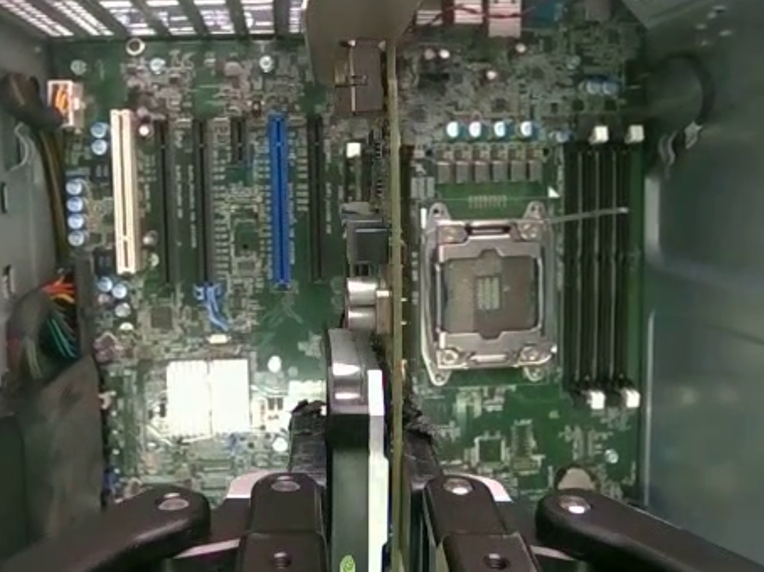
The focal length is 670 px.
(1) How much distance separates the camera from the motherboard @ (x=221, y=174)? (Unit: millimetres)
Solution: 362 mm
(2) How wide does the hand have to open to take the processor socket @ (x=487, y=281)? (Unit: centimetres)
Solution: 7.7 cm
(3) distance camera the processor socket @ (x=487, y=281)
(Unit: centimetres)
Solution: 37.2 cm
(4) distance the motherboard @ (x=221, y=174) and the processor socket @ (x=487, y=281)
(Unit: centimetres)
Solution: 15.9 cm
